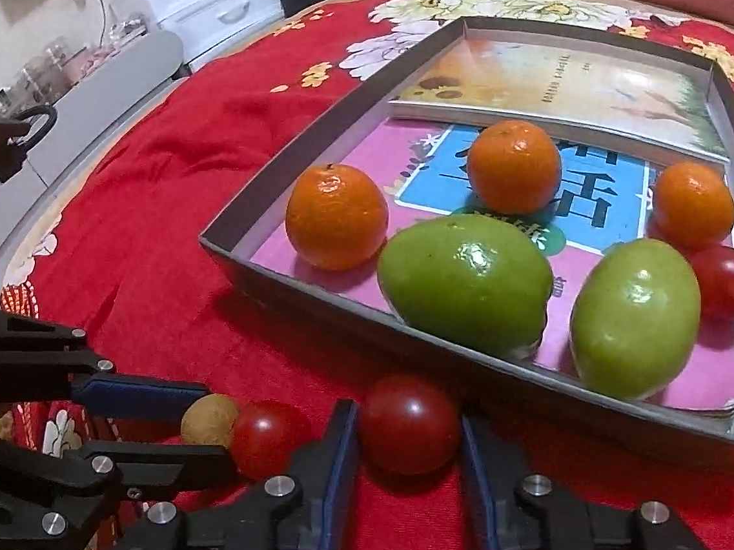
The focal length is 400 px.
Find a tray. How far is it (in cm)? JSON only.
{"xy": [685, 425], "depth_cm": 7.5}
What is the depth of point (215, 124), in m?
0.29
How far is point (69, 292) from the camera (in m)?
0.20
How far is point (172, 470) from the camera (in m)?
0.10
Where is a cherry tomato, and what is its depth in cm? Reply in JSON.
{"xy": [408, 428], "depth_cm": 10.4}
